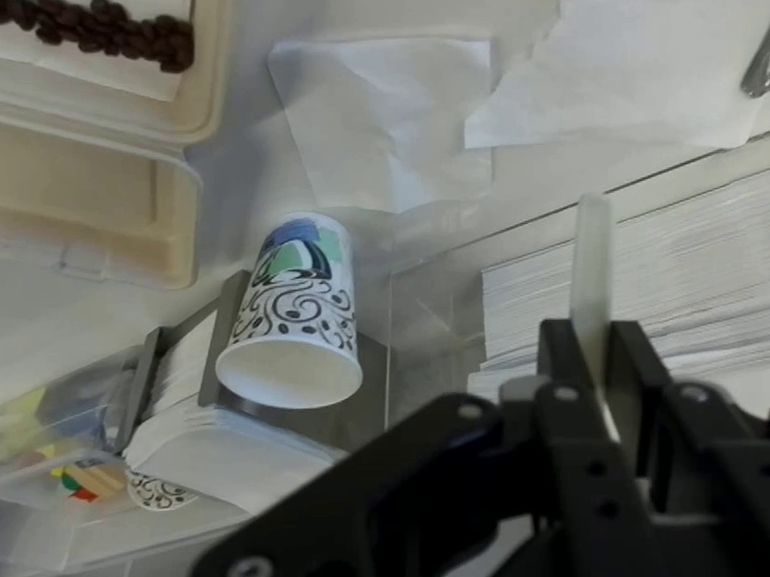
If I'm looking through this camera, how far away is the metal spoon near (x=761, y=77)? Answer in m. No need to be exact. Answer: 0.39m.
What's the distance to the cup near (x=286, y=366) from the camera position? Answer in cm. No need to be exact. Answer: 42cm.
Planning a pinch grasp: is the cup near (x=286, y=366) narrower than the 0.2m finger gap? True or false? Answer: True.
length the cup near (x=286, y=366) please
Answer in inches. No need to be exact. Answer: 5in.
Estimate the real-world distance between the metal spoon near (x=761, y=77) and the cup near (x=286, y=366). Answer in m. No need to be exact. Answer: 0.33m.
